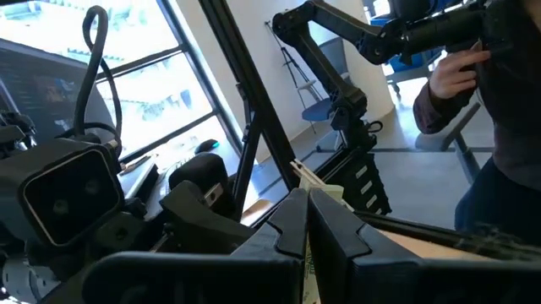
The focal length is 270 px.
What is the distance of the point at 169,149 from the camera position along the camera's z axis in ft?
9.432

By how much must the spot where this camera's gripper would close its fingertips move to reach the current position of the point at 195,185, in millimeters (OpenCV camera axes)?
(-64, 2, 81)

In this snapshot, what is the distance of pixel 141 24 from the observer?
2702 millimetres

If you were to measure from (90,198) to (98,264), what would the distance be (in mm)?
152

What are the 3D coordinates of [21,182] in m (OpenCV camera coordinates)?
(-0.125, 0.014, 0.134)

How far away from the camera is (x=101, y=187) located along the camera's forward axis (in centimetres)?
16.4

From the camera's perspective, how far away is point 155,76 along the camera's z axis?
110.47 inches

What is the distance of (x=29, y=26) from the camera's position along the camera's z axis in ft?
7.352

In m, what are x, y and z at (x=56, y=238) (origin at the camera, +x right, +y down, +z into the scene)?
(-0.116, 0.045, 0.145)

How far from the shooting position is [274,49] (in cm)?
290.5

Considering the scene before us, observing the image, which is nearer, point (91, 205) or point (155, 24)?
point (91, 205)

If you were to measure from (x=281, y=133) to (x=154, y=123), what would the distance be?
259.8 cm

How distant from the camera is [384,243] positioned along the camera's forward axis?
0.208 ft

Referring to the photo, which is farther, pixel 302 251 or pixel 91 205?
pixel 91 205

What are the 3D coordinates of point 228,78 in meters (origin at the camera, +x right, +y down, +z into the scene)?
(-0.458, -0.786, 2.833)

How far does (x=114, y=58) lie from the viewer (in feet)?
8.488

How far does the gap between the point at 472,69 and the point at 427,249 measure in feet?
0.894

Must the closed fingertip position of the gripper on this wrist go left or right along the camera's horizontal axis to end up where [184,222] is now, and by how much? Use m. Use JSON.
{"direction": "left", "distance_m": 0.063}

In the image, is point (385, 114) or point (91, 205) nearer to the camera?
point (91, 205)

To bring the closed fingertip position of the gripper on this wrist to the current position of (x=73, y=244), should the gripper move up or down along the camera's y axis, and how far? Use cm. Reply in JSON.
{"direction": "down", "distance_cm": 3.1}

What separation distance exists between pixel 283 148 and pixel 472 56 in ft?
1.095

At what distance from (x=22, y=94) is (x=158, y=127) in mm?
2188

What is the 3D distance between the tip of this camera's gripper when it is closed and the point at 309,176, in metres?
0.427

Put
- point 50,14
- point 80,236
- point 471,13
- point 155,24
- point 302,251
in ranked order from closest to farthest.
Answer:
point 302,251, point 80,236, point 471,13, point 50,14, point 155,24

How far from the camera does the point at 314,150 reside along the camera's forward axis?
8.316ft

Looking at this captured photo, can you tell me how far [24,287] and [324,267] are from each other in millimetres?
223

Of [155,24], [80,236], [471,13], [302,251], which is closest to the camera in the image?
[302,251]
